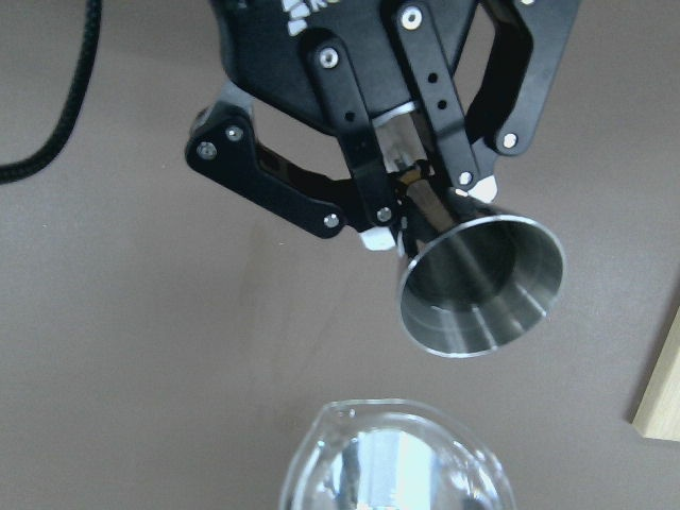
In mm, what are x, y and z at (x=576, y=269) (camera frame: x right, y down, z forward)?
(181, 12, 378)

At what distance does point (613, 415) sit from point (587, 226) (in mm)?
176

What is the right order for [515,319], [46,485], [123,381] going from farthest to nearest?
[46,485], [123,381], [515,319]

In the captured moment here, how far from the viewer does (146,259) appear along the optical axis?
360 mm

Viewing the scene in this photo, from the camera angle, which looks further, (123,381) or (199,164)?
(123,381)

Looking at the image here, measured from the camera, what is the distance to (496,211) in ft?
0.42

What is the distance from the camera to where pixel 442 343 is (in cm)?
14.6

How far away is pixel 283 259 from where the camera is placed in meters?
0.36

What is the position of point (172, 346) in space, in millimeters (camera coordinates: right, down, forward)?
(-131, 73, 383)

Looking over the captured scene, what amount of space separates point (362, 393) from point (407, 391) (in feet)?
0.12

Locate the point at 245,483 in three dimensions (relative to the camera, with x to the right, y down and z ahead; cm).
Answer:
(-8.3, 20.0, 42.7)

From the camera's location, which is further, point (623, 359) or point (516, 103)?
point (623, 359)

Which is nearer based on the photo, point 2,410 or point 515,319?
point 515,319

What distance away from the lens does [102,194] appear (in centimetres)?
34.4

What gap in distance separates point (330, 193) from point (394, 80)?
45 mm

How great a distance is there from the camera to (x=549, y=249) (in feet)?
0.44

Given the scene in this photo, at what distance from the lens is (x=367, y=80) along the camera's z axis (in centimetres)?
14.8

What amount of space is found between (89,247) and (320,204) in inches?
10.11

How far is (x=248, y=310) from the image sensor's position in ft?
1.24

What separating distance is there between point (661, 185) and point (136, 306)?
400 millimetres

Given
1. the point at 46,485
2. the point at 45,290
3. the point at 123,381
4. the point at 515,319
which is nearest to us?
the point at 515,319

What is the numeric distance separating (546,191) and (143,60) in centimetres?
29.2

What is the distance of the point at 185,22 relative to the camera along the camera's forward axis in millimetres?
313
